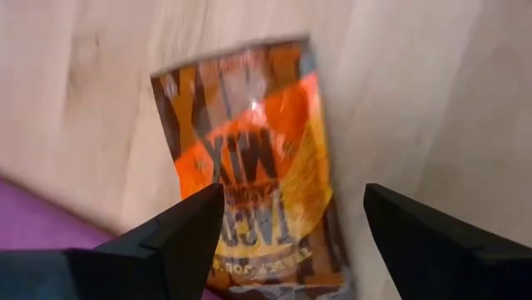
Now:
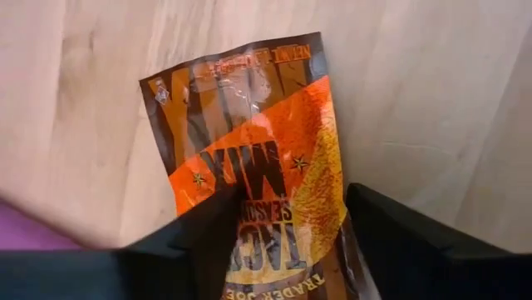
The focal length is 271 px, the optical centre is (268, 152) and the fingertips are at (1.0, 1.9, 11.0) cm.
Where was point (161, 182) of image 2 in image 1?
[161, 165]
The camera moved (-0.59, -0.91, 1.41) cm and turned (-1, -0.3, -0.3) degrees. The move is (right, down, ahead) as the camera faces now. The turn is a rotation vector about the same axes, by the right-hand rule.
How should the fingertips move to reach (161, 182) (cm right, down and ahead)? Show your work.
Match in image 1: (161, 165)
Lens distortion: small
Corrected for the turn = (161, 165) rotated by (1, 0.3, 0.3) degrees = (163, 160)
Disparity in y = 160 - 182 = -22 px
Pixels from centre = 160 - 152 = 8 px
Depth = (focal length × move down - pixels from centre × move ahead) / disparity = (271 × (-0.91) - 8 × 1.41) / (-22) = (-246.61 - 11.28) / (-22) = -257.89 / (-22) = 11.7 cm
Right of the camera = (x - centre x) × depth / focal length = (161 - 268) × 11.7 / 271 = -4.6 cm
Down from the camera = (y - centre y) × depth / focal length = (182 - 152) × 11.7 / 271 = 1.3 cm
From the fingertips = (right, down, depth) - fingertips = (-4.6, 1.3, 11.7) - (1.0, 1.9, 11.0) = (-5.6, -0.6, 0.7) cm
Between the fingers? no
